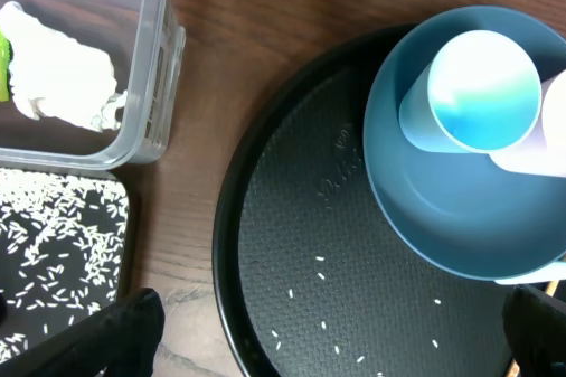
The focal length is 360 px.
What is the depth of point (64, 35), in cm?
24.1
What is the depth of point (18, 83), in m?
0.234
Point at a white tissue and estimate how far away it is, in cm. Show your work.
Position in the image: (62, 82)
Edges: (32, 117), (75, 40)
Span in pixels = √((75 - 32)² + (117 - 40)²) = 88 px
True span ≈ 5.9 cm
Distance from the camera = focal length × true span / span in pixels = 360 × 5.9 / 88 = 24.1 cm
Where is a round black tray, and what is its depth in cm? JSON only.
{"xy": [299, 214], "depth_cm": 28.3}
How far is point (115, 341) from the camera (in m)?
0.075
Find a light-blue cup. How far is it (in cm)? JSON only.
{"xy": [470, 107], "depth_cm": 26.6}
